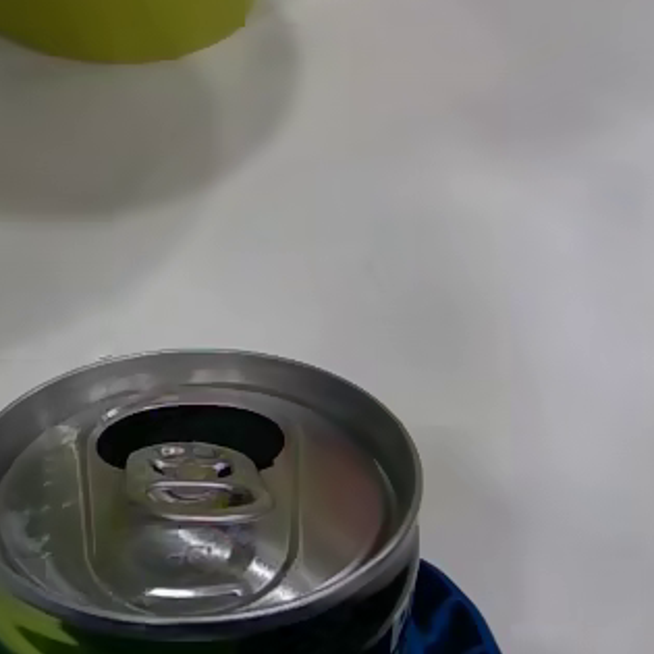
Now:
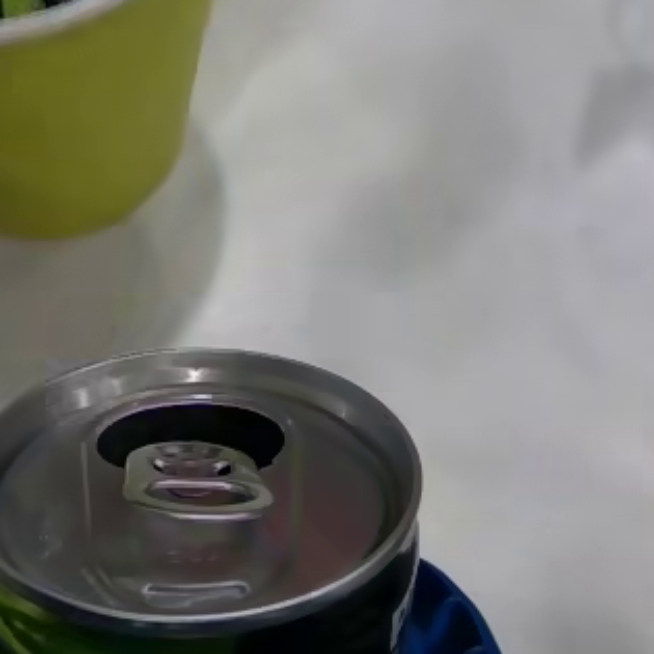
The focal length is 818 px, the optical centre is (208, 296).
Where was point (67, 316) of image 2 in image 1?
[86, 132]
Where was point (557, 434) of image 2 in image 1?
out of view
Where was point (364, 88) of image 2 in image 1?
[462, 4]
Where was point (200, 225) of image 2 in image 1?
[267, 79]
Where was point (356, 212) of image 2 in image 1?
[456, 100]
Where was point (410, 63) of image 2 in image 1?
out of view
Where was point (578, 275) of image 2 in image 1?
out of view
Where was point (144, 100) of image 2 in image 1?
out of view
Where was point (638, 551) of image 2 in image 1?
out of view
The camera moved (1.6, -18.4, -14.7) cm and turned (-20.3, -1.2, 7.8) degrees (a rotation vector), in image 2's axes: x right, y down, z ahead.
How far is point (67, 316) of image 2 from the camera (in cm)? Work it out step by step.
Same point in image 1: (86, 132)
Lens distortion: small
Without the rotation = (86, 132) rotated by (20.3, 1.2, -7.8) degrees = (41, -185)
Shift in y = -185 - 316 = -501 px
Pixels from centre = -185 - 296 = -481 px
Depth = (focal length * move down - pixels from centre * move ahead) / shift = (818 * (-18.4) - (-481) * (-14.7)) / (-501) = (-15051.2 - 7070.7) / (-501) = -22121.9 / (-501) = 44.2 cm
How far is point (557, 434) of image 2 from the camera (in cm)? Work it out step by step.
Same point in image 1: out of view, so can't triangulate
Estimated depth ≈ 43.6 cm
